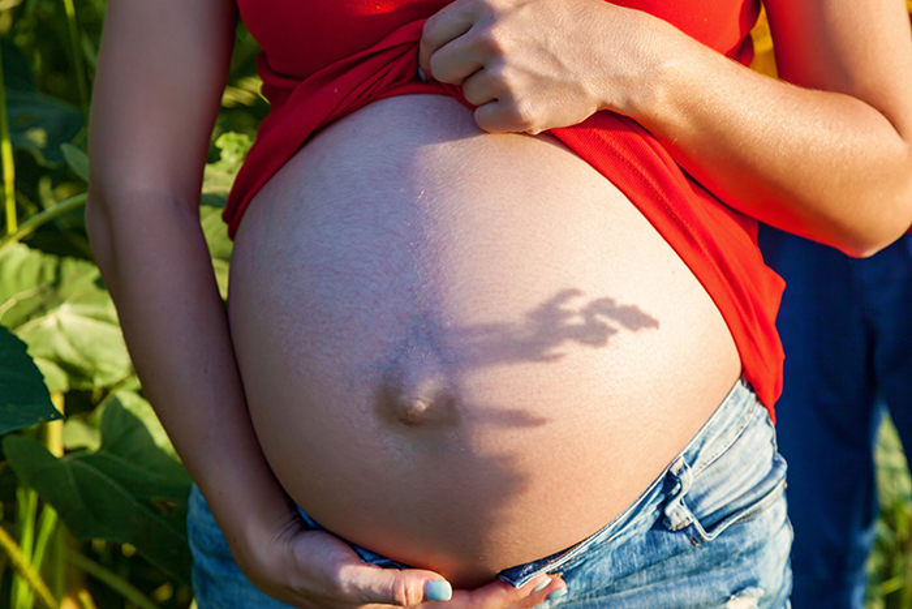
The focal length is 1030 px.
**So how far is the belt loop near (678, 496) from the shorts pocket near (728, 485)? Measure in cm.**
It comes to 4.2 cm.

